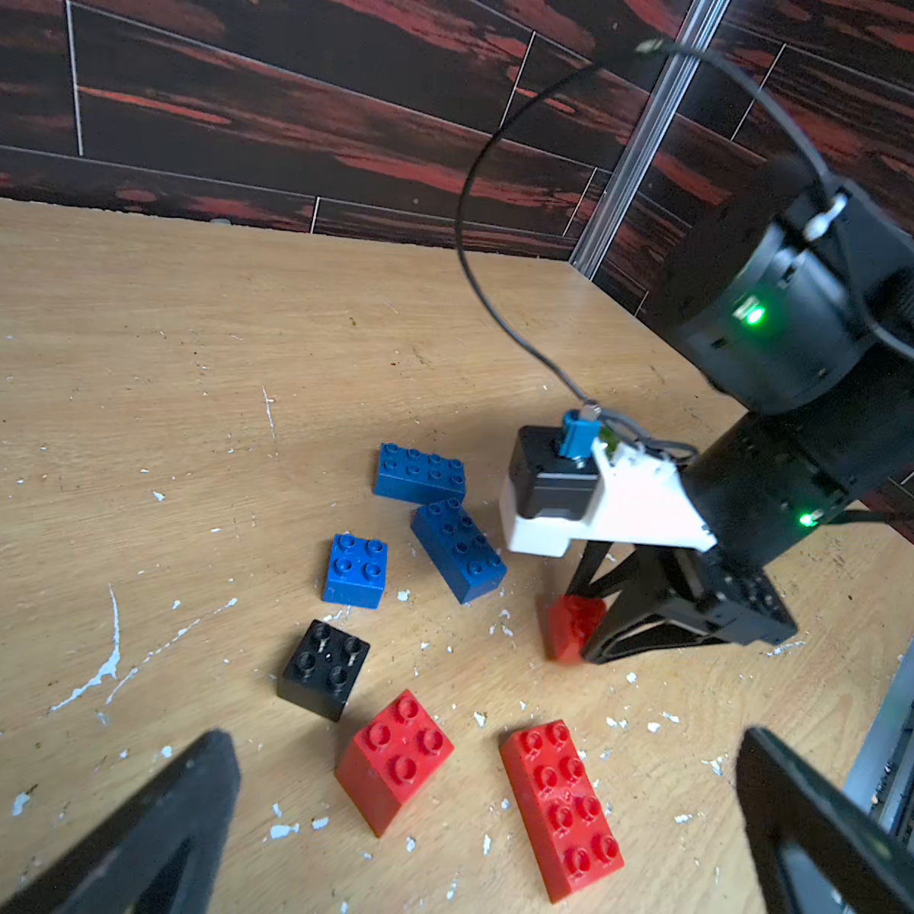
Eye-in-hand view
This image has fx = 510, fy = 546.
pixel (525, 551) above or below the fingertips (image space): above
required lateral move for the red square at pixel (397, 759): left
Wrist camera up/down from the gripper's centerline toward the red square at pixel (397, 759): down
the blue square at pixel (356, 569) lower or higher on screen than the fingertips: higher
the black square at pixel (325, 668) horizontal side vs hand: left
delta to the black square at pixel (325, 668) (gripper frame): left by 0.067 m, down by 0.102 m and forward by 0.110 m
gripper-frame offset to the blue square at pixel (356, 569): left by 0.062 m, down by 0.090 m and forward by 0.164 m
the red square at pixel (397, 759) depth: 0.205 m
